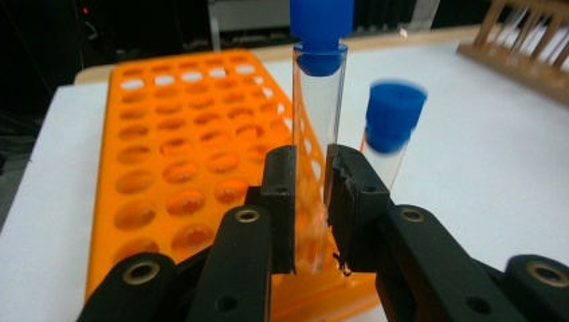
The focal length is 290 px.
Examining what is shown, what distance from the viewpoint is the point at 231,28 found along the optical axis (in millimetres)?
1614

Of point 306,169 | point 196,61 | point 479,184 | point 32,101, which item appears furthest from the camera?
point 32,101

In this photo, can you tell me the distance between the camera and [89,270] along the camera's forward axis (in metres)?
0.114

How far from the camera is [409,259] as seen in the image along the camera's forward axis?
0.060 m

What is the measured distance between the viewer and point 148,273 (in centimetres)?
6.0

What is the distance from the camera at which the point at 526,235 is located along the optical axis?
190 mm

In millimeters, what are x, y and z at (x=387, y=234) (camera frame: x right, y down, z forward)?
(25, 18, 72)

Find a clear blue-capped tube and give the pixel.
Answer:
[320, 121]

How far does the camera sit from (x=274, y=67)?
0.369 meters

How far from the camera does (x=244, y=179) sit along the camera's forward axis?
0.152 meters

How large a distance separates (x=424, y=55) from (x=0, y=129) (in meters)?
1.432

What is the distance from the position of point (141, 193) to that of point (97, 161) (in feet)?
0.382

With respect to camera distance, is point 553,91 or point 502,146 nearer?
point 502,146

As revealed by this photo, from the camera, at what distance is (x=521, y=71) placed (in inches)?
14.07

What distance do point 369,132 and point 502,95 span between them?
340 mm

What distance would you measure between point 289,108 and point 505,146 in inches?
8.10

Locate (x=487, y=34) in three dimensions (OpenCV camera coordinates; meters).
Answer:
(0.281, -0.177, 0.400)

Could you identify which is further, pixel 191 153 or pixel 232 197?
pixel 191 153
